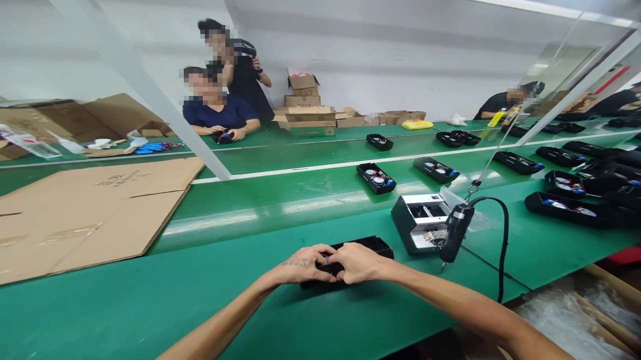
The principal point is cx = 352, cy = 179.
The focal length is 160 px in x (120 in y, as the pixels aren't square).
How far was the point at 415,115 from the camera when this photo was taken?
3.03 meters

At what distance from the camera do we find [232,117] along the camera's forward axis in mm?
1270

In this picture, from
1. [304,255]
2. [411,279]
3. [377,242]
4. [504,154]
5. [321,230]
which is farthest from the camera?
[504,154]

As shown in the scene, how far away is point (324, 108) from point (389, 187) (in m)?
1.12

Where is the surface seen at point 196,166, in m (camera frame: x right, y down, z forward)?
(-1.207, -0.136, 1.221)

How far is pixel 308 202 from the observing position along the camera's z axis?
25.27 inches

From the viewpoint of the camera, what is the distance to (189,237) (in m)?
0.51

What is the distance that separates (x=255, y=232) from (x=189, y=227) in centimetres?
24.4

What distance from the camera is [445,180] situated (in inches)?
30.37

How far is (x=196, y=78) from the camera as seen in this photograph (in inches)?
40.99

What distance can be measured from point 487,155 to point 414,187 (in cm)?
71.7

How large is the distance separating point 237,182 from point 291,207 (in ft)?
1.11

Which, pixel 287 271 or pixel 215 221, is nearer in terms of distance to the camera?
pixel 287 271

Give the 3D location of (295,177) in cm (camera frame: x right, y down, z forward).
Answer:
(-27.6, -1.6, 76.8)

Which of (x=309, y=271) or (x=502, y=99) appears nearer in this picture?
(x=309, y=271)

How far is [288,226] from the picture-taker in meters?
0.54

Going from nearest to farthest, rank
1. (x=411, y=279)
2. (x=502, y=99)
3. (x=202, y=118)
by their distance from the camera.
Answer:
(x=411, y=279) < (x=202, y=118) < (x=502, y=99)

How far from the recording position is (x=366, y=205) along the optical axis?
640 millimetres

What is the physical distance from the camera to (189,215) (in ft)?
1.92

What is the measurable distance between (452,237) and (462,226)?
4.4 centimetres

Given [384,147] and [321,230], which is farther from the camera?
[384,147]

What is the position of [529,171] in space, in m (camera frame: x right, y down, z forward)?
(1.008, -0.062, 0.889)

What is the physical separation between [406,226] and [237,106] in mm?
1685
